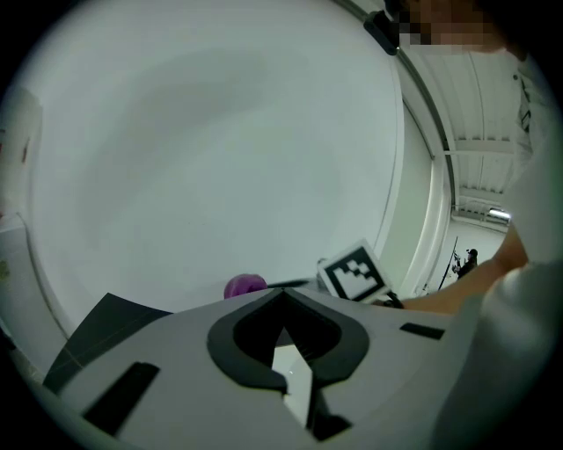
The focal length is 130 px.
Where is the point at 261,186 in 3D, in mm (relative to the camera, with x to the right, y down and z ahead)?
(-46, -88, 295)

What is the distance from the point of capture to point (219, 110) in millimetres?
226

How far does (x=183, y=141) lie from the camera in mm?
216

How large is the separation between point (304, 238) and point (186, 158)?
34.5cm

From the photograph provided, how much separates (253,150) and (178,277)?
1.144 feet

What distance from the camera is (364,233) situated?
1.511ft

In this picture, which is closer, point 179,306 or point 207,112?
point 207,112

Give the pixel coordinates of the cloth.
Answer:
(244, 285)

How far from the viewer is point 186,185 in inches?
9.38

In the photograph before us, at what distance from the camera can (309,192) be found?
341mm

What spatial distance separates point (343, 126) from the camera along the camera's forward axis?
341 mm

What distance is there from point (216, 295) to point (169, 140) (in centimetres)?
38.6

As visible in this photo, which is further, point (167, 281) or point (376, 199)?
point (376, 199)

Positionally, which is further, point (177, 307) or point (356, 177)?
point (356, 177)

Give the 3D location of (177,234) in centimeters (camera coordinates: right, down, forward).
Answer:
(-22.9, 2.0, 24.7)

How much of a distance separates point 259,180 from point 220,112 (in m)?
0.187

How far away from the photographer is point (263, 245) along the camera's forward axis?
1.059ft

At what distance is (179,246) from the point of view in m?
0.252
